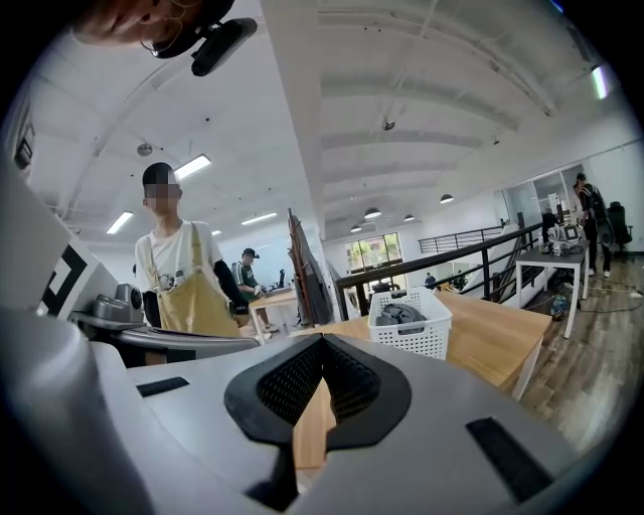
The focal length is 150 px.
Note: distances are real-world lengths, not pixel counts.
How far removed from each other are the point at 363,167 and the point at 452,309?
14.307 ft

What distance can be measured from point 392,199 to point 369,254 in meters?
2.676

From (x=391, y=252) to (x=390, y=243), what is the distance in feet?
1.441

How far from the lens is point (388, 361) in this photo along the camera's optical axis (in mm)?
63

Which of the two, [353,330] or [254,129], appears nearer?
[353,330]

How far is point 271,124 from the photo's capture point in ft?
7.051

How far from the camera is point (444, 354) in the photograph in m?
0.357

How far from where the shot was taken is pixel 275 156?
299.2cm

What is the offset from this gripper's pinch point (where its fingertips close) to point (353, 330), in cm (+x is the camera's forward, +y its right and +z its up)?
(70.4, 18.2, -35.4)

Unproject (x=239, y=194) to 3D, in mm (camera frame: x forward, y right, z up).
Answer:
(4044, -2489, 1939)

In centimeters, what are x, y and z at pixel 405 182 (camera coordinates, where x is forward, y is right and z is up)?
(469.2, 291.9, 272.4)

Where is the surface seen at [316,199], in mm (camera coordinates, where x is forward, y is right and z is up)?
(2416, -106, 984)

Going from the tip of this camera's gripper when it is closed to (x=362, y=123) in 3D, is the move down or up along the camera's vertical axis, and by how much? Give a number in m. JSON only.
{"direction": "up", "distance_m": 2.839}

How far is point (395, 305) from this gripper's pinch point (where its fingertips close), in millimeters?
590

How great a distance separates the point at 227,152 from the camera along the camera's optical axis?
2.474 meters

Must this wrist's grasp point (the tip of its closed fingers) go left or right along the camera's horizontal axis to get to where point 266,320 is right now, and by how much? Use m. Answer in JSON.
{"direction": "left", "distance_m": 1.069}

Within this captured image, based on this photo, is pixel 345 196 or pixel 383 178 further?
pixel 345 196

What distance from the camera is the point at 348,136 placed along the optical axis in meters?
2.793

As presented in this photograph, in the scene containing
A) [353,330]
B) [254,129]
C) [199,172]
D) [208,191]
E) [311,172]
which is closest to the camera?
[353,330]

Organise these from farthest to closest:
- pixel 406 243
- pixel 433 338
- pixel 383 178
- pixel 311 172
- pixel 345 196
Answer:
1. pixel 406 243
2. pixel 345 196
3. pixel 383 178
4. pixel 311 172
5. pixel 433 338

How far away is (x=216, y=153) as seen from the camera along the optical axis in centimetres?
238.2

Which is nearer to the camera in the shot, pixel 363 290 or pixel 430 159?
pixel 363 290

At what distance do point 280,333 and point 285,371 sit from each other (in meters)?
3.003

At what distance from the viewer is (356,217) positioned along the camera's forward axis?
21.650 ft

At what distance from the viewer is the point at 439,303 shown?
43.8 cm

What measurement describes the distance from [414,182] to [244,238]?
21.375 ft

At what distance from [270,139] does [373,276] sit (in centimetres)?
321.5
